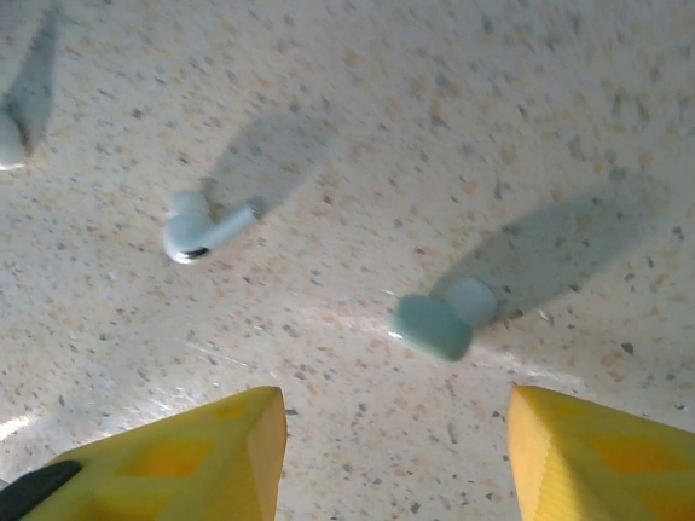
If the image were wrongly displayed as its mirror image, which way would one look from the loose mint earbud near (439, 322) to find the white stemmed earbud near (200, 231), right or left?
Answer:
right
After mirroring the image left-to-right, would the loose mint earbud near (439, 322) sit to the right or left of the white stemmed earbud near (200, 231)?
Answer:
left
